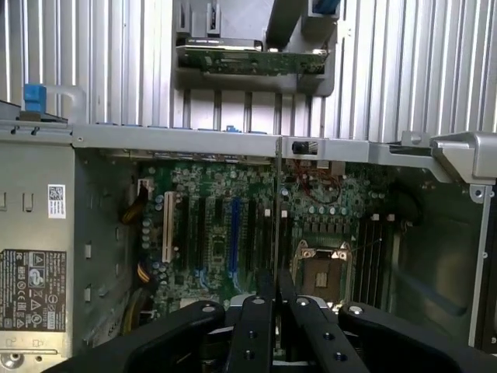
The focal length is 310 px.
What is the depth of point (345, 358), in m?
0.074
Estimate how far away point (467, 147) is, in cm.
24.5
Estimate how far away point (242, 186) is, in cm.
38.4
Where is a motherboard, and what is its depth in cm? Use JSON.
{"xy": [211, 219], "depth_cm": 38.5}
